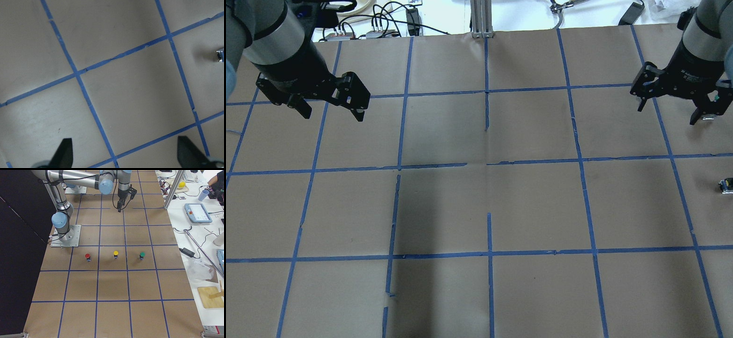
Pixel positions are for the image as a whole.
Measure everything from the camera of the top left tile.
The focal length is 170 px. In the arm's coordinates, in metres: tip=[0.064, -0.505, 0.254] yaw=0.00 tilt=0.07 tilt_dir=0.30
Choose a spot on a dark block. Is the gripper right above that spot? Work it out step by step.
Dark block: at (223, 55)
Spot straight below the gripper: (108, 93)
Offset right in the image ≈ 0.275 m
Offset up in the image ≈ 0.084 m
Image right, in the arm's axes = (cos(yaw), sin(yaw)) = (cos(0.00), sin(0.00)) = (1.000, 0.000)
Image up, in the arm's axes = (-sin(yaw), cos(yaw)) = (0.000, 1.000)
Move = offset right × image right + offset up × image up = 0.275 × (1.000, 0.000) + 0.084 × (0.000, 1.000) = (0.275, 0.084) m
Target = tip + move = (0.064, -0.505) + (0.275, 0.084) = (0.339, -0.421) m
Distance to move = √(0.275² + 0.084²) = 0.288 m
Lined up (within 0.02 m)? 0.288 ≥ 0.02, so no
